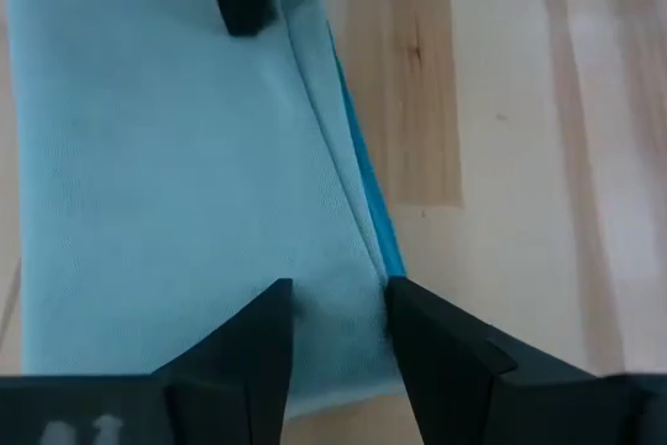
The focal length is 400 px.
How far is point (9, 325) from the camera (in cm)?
10.8
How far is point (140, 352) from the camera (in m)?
0.106
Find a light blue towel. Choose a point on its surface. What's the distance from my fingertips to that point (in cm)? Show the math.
Where the fingertips would meet: at (339, 296), depth ≈ 11.0 cm
Light blue towel: at (195, 199), depth ≈ 11.9 cm
Ahead = object depth - fingertip depth = 11.9 - 11.0 = 0.9 cm
Right of the fingertips ≈ -4.2 cm
Down from the fingertips ≈ -2.7 cm
Distance = sqrt(ahead^2 + right^2 + down^2) = sqrt(0.9^2 + (-4.2)^2 + (-2.7)^2) = 5.1 cm
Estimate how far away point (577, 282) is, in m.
0.114
